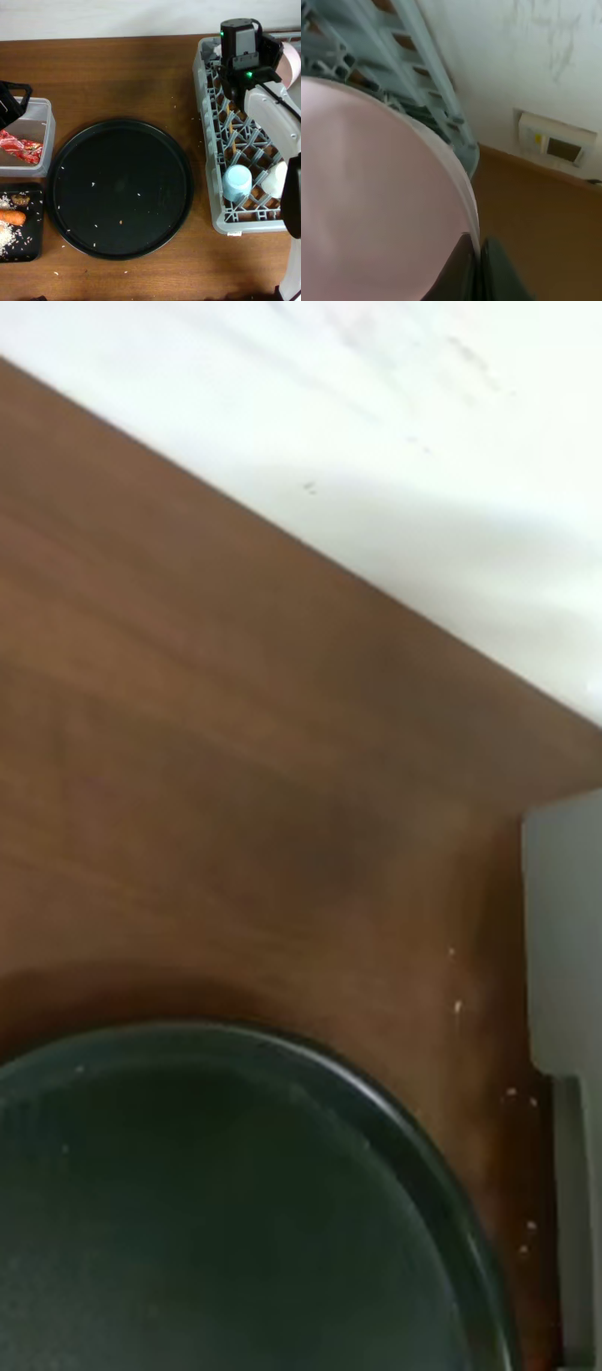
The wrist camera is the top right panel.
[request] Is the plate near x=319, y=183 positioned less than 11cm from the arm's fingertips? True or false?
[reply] True.
